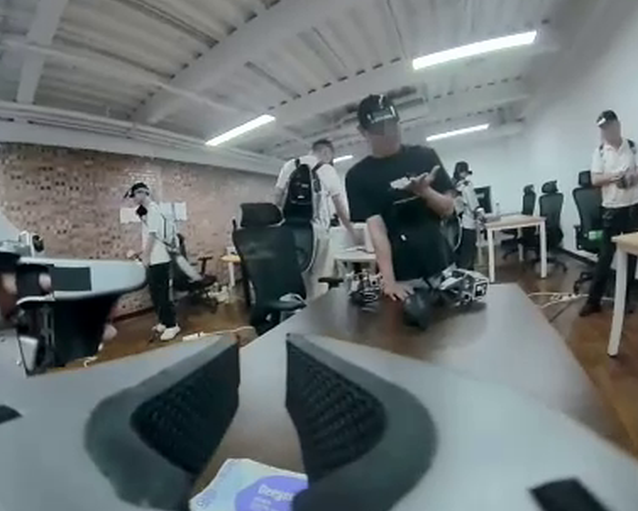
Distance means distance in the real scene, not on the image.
[request] how far away is the spot at pixel (x=33, y=230) from the spot at pixel (x=354, y=325)
Roughly is fine.
[reply] 3.5 meters
[request] how far away is the spot at pixel (x=185, y=329) from the spot at pixel (x=434, y=29)
Roughly is fine.
[reply] 4.4 meters
[request] how far away is the spot at pixel (x=332, y=249) from the spot at pixel (x=381, y=215)
Roughly is fine.
[reply] 1.4 meters
[request] From where this photo was taken, how far away is the spot at pixel (x=109, y=2)? Roughly is fine.
[reply] 0.9 meters
[request] Please report the distance between the lens and the spot at pixel (x=354, y=325). Roughly is fine.
[reply] 0.8 meters
[request] distance camera the spot at pixel (x=185, y=329)
Roughly is fine.
[reply] 2.7 meters
